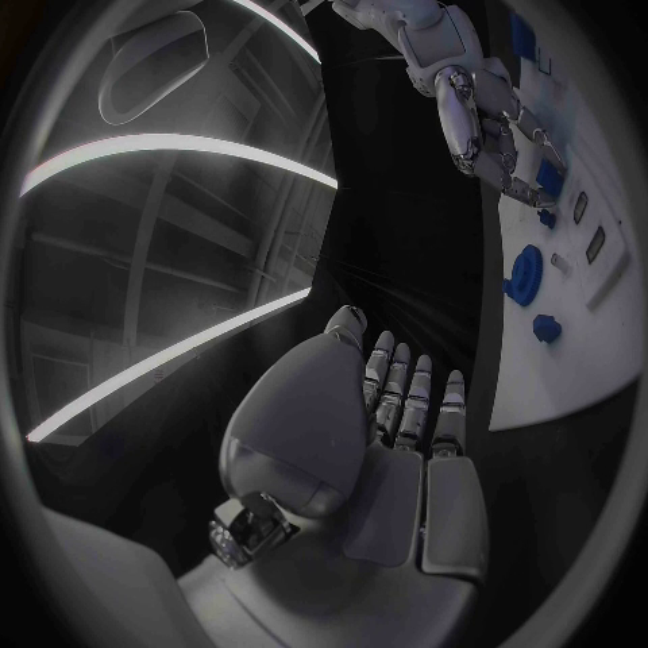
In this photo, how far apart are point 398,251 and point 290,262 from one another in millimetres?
1938

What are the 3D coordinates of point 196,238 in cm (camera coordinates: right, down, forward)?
(-139.5, -74.0, 161.8)

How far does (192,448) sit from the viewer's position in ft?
1.608

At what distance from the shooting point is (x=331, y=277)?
1.343 metres

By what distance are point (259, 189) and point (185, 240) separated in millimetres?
1068

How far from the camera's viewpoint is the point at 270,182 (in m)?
2.152

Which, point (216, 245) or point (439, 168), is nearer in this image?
point (439, 168)

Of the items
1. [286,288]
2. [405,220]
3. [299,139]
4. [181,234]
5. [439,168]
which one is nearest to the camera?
[439,168]

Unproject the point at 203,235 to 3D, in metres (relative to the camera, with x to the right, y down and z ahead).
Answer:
(-1.277, -0.737, 1.586)

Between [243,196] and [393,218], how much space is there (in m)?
1.794

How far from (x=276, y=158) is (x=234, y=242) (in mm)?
959

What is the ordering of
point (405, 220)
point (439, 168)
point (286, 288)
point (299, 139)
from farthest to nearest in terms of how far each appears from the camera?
point (286, 288) > point (299, 139) > point (405, 220) > point (439, 168)

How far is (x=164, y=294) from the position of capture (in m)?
1.502

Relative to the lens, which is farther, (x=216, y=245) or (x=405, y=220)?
(x=216, y=245)

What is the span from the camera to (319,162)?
7.434 ft

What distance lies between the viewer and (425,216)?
102.0 cm

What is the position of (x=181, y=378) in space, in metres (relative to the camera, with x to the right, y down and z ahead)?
(-0.658, 0.195, 0.677)

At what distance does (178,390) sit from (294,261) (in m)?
2.414

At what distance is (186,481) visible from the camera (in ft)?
1.368

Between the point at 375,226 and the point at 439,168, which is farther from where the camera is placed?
the point at 375,226

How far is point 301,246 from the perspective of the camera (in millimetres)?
2836

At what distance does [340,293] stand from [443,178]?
903 millimetres

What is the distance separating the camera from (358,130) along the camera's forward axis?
0.975m
